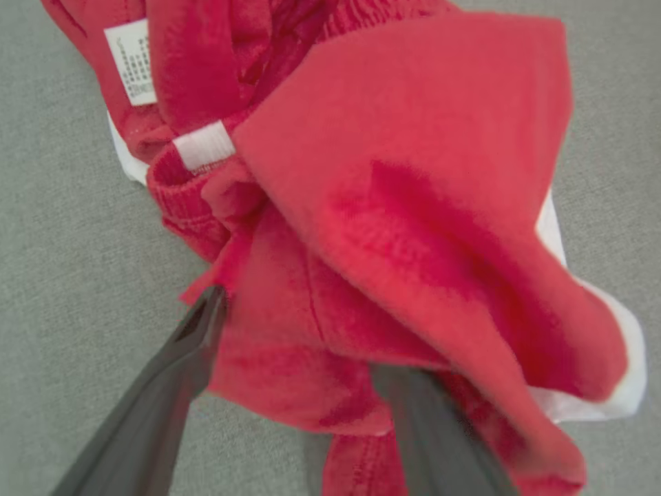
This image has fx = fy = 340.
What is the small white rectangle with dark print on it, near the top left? It looks like a printed label attached to the fabric.
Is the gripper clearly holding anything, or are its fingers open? The gripper's fingers are open, with no clear sign that it has gripped anything.
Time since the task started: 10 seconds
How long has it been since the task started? It has been 10 seconds since the task started.
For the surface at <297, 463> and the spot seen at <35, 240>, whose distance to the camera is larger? the spot seen at <35, 240>
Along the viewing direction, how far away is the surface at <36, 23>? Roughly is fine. 7 inches
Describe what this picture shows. A crumpled heap of red fabric with white parts and labels lies on a grey speckled surface, with two dark gripper fingers reaching in from the bottom.
